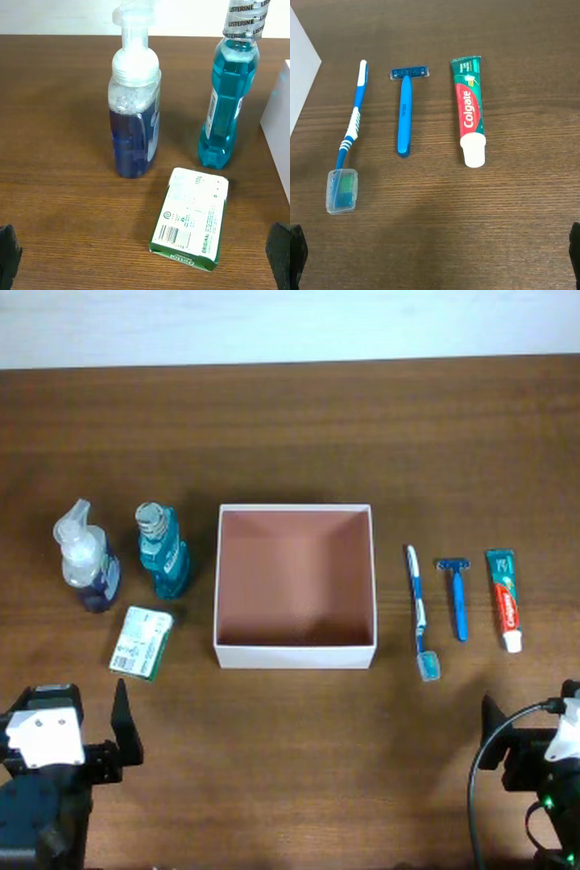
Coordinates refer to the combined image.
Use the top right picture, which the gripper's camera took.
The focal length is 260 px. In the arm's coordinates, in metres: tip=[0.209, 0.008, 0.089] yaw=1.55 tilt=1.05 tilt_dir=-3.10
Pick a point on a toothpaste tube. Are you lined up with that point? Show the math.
Toothpaste tube: at (469, 109)
Spot straight below the gripper: (449, 281)
Gap right in the picture ≈ 0.024 m
Gap up in the picture ≈ 0.137 m
Picture right, in the arm's axes = (cos(yaw), sin(yaw)) = (cos(1.55), sin(1.55)) = (0.021, 1.000)
Picture up, in the arm's axes = (-sin(yaw), cos(yaw)) = (-1.000, 0.021)
Move = gap right × picture right + gap up × picture up = 0.024 × (0.021, 1.000) + 0.137 × (-1.000, 0.021) = (-0.136, 0.027) m
Goal = tip + move = (0.209, 0.008) + (-0.136, 0.027) = (0.073, 0.035) m
Distance to move = √((-0.136)² + 0.027²) = 0.139 m
Lined up (within 0.02 m)? 0.139 ≥ 0.02, so no
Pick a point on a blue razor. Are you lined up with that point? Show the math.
Blue razor: at (407, 109)
Spot straight below the gripper: (449, 281)
Gap right in the picture ≈ -0.034 m
Gap up in the picture ≈ 0.149 m
Picture right, in the arm's axes = (cos(yaw), sin(yaw)) = (cos(1.55), sin(1.55)) = (0.021, 1.000)
Picture up, in the arm's axes = (-sin(yaw), cos(yaw)) = (-1.000, 0.021)
Move = gap right × picture right + gap up × picture up = -0.034 × (0.021, 1.000) + 0.149 × (-1.000, 0.021) = (-0.150, -0.031) m
Goal = tip + move = (0.209, 0.008) + (-0.150, -0.031) = (0.059, -0.023) m
Distance to move = √((-0.150)² + (-0.031)²) = 0.153 m
Lined up (within 0.02 m)? 0.153 ≥ 0.02, so no
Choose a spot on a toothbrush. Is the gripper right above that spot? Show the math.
Toothbrush: at (350, 138)
Spot straight below the gripper: (449, 281)
Gap right in the picture ≈ -0.089 m
Gap up in the picture ≈ 0.121 m
Picture right, in the arm's axes = (cos(yaw), sin(yaw)) = (cos(1.55), sin(1.55)) = (0.021, 1.000)
Picture up, in the arm's axes = (-sin(yaw), cos(yaw)) = (-1.000, 0.021)
Move = gap right × picture right + gap up × picture up = -0.089 × (0.021, 1.000) + 0.121 × (-1.000, 0.021) = (-0.123, -0.086) m
Goal = tip + move = (0.209, 0.008) + (-0.123, -0.086) = (0.086, -0.078) m
Distance to move = √((-0.123)² + (-0.086)²) = 0.150 m
Lined up (within 0.02 m)? 0.150 ≥ 0.02, so no
